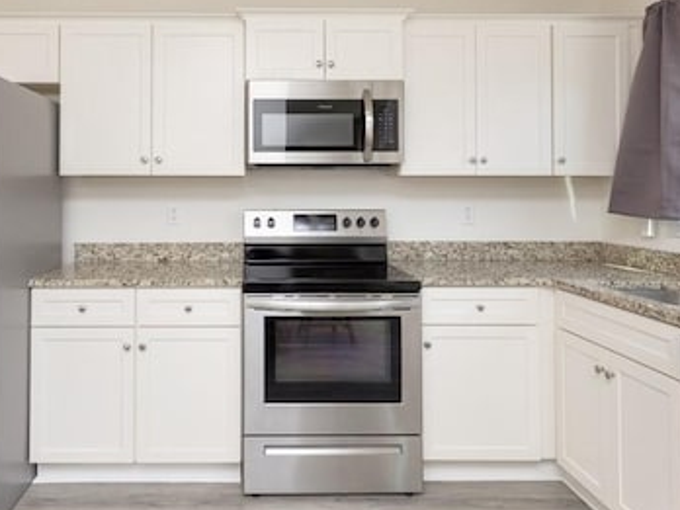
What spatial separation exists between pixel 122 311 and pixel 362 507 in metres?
1.31

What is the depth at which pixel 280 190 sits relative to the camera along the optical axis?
332 cm

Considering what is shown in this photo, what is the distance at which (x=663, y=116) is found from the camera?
281 centimetres

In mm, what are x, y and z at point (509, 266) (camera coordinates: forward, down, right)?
(3356, 49, 862)

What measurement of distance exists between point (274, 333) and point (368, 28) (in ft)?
5.15

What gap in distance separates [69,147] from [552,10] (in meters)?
2.75

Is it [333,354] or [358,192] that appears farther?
[358,192]

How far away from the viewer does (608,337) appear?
8.10 feet

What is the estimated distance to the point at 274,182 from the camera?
10.9 feet

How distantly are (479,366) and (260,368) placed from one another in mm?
983

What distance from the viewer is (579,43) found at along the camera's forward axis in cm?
320

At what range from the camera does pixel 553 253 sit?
141 inches

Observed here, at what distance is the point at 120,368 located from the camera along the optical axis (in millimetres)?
2649

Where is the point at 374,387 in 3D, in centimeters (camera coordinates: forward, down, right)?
(276, 57, 13)

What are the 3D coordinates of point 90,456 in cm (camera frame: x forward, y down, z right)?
(267, 89, -111)

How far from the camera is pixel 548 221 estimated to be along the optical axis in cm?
360

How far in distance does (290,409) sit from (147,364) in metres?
0.66

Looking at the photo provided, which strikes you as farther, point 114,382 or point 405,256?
point 405,256

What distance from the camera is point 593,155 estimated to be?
10.8ft

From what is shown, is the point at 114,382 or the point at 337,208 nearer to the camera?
the point at 114,382

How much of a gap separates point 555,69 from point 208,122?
178 centimetres
